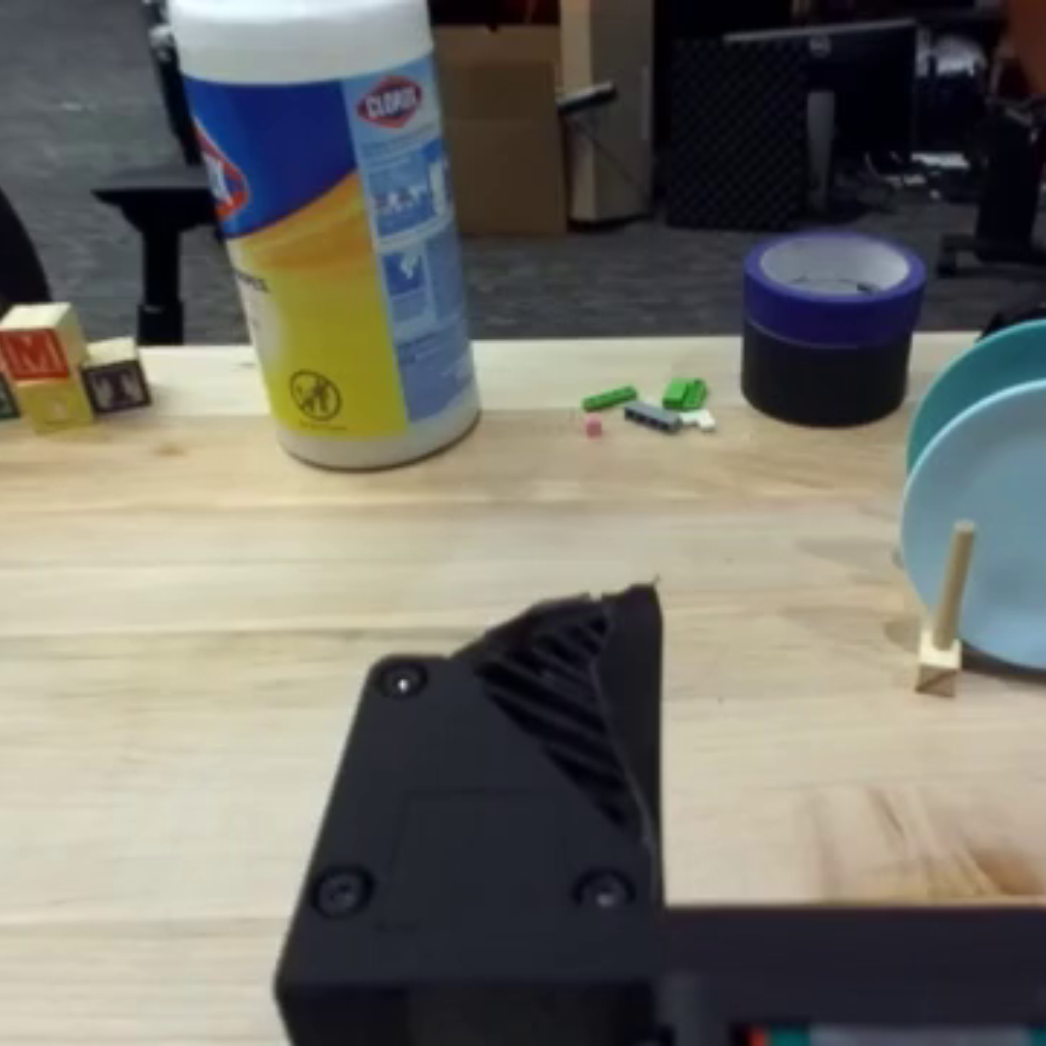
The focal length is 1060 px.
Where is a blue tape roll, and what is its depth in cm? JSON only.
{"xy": [849, 262], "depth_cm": 60.0}
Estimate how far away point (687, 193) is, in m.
3.182
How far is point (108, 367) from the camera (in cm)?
58.4
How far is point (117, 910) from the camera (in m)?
0.339
